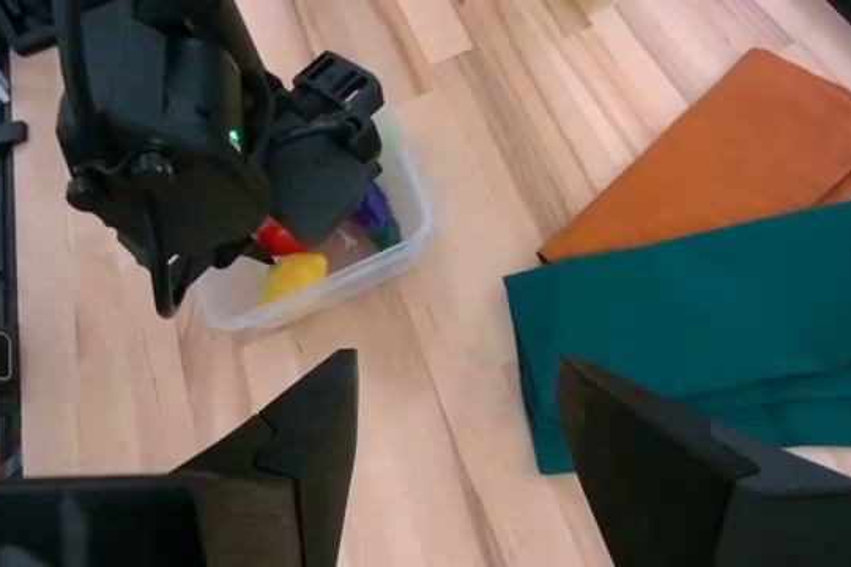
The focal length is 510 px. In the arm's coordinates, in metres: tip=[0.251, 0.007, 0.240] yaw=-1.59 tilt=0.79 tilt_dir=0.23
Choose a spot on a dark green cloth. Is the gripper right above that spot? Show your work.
Dark green cloth: pixel (746, 315)
Where the gripper would land: (512, 464)
Offset right in the picture ≈ 0.149 m
Offset up in the picture ≈ 0.083 m
Picture right, in the arm's axes = (cos(yaw), sin(yaw)) = (cos(-1.59), sin(-1.59)) = (-0.019, -1.000)
Picture up, in the arm's axes = (-sin(yaw), cos(yaw)) = (1.000, -0.019)
Move = offset right × picture right + offset up × picture up = 0.149 × (-0.019, -1.000) + 0.083 × (1.000, -0.019) = (0.080, -0.151) m
New position = tip + move = (0.251, 0.007) + (0.080, -0.151) = (0.331, -0.144) m
Distance to move = √(0.080² + (-0.151)²) = 0.171 m
Lined up (within 0.02 m)? 0.171 ≥ 0.02, so no
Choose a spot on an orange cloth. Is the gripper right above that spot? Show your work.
Orange cloth: pixel (777, 148)
Where the gripper would land: (512, 464)
Offset right in the picture ≈ 0.198 m
Offset up in the picture ≈ 0.202 m
Picture right, in the arm's axes = (cos(yaw), sin(yaw)) = (cos(-1.59), sin(-1.59)) = (-0.019, -1.000)
Picture up, in the arm's axes = (-sin(yaw), cos(yaw)) = (1.000, -0.019)
Move = offset right × picture right + offset up × picture up = 0.198 × (-0.019, -1.000) + 0.202 × (1.000, -0.019) = (0.198, -0.202) m
New position = tip + move = (0.251, 0.007) + (0.198, -0.202) = (0.449, -0.195) m
Distance to move = √(0.198² + (-0.202)²) = 0.283 m
Lined up (within 0.02 m)? 0.283 ≥ 0.02, so no
